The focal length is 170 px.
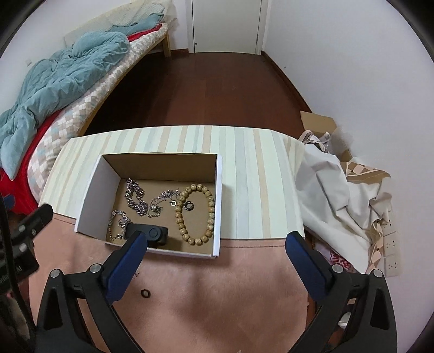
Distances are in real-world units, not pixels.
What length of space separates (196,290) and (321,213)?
54.3 cm

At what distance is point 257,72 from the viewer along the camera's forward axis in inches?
53.60

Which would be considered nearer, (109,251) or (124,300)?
(124,300)

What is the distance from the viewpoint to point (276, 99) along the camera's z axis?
3.726 ft

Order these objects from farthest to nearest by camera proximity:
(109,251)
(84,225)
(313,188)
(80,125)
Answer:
(313,188)
(80,125)
(109,251)
(84,225)

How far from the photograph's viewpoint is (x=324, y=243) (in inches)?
19.63

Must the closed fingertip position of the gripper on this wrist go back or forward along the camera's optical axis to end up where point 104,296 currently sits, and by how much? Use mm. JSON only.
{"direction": "back", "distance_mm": 83}

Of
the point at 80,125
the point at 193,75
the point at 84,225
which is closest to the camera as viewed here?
the point at 84,225

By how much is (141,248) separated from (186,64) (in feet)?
6.33

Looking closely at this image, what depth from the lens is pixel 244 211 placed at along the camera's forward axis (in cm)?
24.4

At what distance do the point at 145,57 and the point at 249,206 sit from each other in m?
2.42

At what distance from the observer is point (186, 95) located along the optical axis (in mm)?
1117

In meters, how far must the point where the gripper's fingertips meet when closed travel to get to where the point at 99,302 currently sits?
0.10

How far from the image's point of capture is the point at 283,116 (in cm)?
103.0

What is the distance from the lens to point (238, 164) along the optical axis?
282 mm

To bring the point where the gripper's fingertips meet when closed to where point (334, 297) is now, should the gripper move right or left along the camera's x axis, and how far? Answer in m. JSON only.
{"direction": "right", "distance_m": 0.049}

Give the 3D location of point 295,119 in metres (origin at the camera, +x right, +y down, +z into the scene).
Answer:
(0.560, -0.451, 1.021)

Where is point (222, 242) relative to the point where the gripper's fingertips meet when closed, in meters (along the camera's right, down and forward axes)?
(0.008, 0.043, 0.093)

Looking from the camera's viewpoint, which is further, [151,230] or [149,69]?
[149,69]

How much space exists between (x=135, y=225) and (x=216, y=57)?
81.94 inches

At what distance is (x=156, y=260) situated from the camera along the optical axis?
206 millimetres

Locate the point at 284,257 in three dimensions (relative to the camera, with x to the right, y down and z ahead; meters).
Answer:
(0.100, 0.105, 0.211)

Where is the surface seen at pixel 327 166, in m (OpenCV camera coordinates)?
(0.422, -0.069, 0.528)

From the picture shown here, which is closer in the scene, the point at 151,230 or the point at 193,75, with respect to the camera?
the point at 151,230

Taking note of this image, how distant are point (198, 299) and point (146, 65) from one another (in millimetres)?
2217

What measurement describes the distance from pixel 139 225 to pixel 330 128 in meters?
0.91

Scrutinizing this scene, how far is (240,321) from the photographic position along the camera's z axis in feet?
0.55
